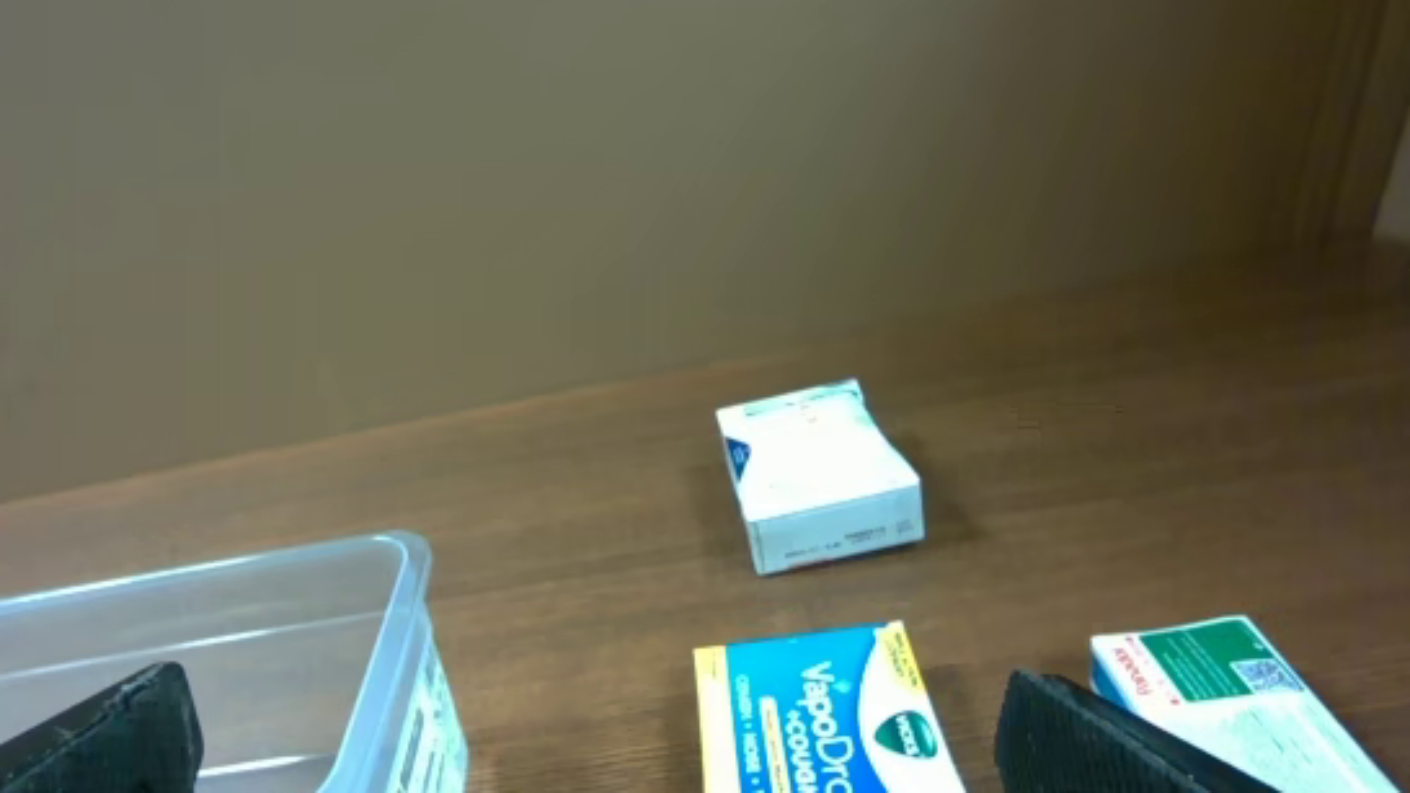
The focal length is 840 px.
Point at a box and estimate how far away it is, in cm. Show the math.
Position in the image: (825, 484)
Edges: (737, 493), (900, 456)
Size in the image = sqrt((900 - 737)**2 + (493 - 456)**2) = 167 px
Physical size ~ 7.9 cm
Distance = focal length * physical size / size in the image = 840 * 7.9 / 167 = 39.7 cm
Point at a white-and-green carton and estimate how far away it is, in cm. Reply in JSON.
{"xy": [1204, 678], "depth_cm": 26.9}
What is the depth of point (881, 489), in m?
0.378
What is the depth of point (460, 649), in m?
0.397
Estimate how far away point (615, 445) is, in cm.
54.6
